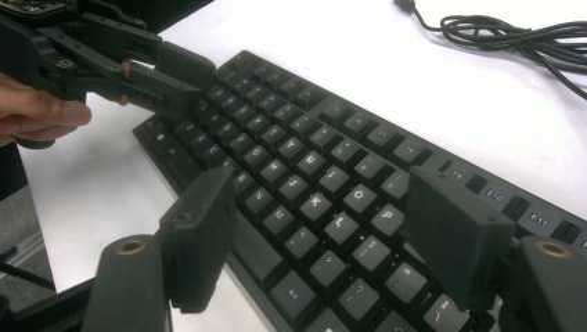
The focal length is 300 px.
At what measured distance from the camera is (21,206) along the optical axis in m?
1.202

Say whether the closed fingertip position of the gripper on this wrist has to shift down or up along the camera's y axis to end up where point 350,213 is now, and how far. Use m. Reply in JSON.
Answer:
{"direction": "down", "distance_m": 0.019}

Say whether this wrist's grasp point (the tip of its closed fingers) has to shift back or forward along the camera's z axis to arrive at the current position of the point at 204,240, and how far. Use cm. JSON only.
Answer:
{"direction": "back", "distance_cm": 4.1}

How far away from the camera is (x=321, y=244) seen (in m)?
0.151

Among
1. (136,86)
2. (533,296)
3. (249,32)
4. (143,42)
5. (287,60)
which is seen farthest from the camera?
(249,32)

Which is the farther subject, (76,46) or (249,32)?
(249,32)

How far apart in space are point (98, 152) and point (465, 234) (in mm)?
298

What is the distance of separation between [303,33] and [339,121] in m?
0.164

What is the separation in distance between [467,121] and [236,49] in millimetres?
244

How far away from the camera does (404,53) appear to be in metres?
0.260

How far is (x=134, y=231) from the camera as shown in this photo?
208 millimetres

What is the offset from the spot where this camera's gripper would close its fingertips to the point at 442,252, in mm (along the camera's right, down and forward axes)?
(31, 17, -32)

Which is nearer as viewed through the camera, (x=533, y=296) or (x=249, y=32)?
(x=533, y=296)

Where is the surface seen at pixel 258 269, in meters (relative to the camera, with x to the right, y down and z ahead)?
(-0.017, 0.052, 0.151)

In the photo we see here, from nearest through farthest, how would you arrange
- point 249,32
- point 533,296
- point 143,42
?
point 533,296, point 143,42, point 249,32

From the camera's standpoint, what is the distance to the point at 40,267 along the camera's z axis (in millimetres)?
992

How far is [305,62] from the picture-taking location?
0.285 meters

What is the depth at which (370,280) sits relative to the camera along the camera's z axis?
13.6 centimetres

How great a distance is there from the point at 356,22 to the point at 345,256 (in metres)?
0.255

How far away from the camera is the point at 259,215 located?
17.0cm

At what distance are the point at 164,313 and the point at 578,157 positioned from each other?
0.218 m

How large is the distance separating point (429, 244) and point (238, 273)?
0.103 metres

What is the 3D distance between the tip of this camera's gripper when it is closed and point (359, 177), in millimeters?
64

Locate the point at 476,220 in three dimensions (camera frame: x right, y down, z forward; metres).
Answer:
(0.042, 0.012, 0.068)

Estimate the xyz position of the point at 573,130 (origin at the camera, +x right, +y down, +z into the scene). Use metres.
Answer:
(0.167, -0.021, 0.178)

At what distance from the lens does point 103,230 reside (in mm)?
216

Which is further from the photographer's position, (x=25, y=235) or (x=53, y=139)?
(x=25, y=235)
